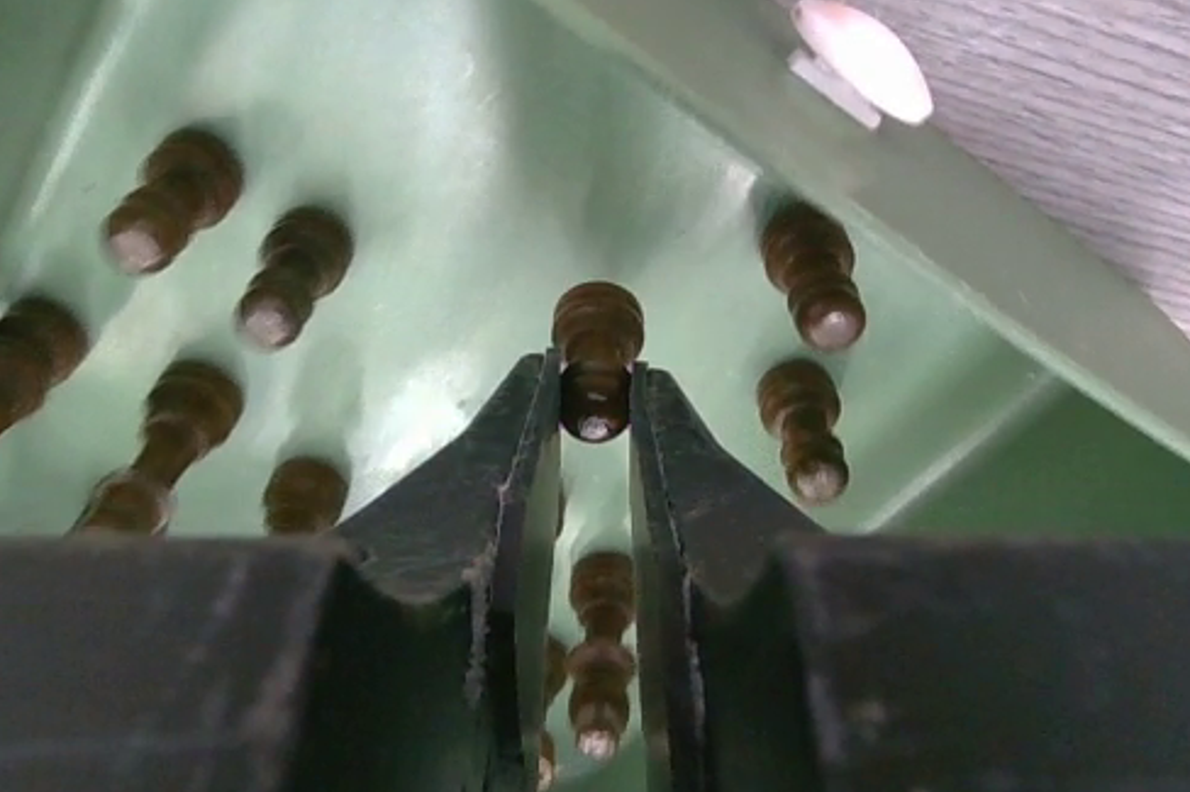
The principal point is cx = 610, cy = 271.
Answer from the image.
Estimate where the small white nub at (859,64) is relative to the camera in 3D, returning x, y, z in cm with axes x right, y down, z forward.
[3.0, -2.5, 11.4]
